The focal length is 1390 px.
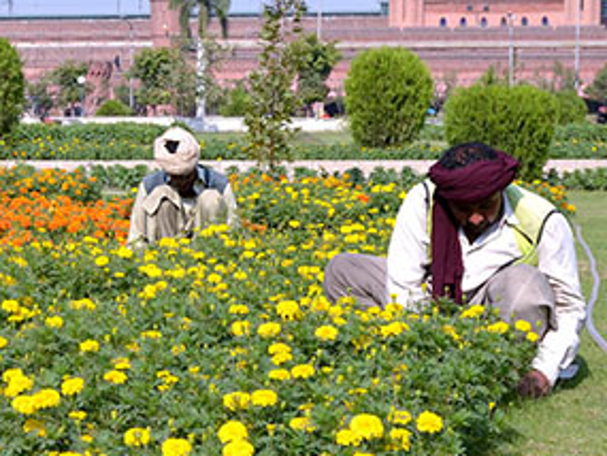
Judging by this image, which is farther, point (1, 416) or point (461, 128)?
point (461, 128)

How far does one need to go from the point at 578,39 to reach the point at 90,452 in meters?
62.9

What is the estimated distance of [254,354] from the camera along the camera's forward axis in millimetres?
3685

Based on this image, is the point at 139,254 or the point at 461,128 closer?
the point at 139,254

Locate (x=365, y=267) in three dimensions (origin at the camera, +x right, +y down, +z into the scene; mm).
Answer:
(219, 142, 5032)

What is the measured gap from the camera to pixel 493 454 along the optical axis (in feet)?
13.7

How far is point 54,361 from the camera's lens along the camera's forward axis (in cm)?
382

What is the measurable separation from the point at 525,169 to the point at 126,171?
3629 mm

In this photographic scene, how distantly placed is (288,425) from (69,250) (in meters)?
2.42

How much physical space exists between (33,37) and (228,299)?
65.1 m

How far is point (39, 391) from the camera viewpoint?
3363mm

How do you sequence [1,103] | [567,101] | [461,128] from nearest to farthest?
1. [461,128]
2. [1,103]
3. [567,101]

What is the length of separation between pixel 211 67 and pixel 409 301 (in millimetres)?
35412

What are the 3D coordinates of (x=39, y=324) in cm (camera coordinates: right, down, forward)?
(-78, 29, 404)

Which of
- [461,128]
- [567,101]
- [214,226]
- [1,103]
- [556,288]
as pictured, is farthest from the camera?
[567,101]

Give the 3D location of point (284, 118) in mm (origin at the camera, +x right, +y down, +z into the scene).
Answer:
(-160, -891, 11334)

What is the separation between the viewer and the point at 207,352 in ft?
12.7

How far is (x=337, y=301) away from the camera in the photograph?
470 centimetres

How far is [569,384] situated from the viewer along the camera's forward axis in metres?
5.07

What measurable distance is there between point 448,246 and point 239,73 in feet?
182

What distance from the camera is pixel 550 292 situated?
468cm

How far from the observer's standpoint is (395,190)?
27.4 ft

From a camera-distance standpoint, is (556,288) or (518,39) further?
(518,39)
